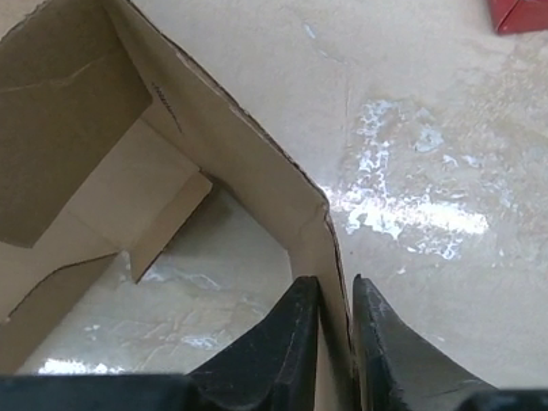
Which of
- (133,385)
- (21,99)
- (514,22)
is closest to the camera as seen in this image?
(133,385)

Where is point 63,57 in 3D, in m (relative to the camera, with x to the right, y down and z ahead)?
(-0.045, -0.032, 0.122)

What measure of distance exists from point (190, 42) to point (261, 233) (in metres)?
0.11

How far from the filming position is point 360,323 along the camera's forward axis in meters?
0.11

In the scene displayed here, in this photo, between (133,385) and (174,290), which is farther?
(174,290)

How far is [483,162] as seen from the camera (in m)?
0.28

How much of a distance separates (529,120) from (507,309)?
0.351 feet

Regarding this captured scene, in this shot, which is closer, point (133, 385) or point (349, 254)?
point (133, 385)

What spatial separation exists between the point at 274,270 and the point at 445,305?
0.09 meters

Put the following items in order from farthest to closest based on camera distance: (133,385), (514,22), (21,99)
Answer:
(514,22) > (21,99) > (133,385)

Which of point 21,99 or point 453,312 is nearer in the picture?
point 21,99

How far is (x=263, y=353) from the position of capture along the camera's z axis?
0.297 feet

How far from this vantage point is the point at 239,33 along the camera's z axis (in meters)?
0.29

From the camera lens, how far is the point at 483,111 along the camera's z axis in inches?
11.33

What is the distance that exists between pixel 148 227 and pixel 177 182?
0.090 feet

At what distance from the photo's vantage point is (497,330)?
27.5 cm

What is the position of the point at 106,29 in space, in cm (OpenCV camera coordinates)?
(-3.8, -4.0, 12.8)

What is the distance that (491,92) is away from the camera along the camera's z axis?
28.9 cm

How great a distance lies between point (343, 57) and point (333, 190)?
0.07m

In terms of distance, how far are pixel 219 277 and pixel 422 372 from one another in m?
0.21

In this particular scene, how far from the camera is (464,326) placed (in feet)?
0.91

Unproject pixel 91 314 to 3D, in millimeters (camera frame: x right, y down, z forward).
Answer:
(-92, 56, 283)

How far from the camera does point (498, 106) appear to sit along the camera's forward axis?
0.29 meters
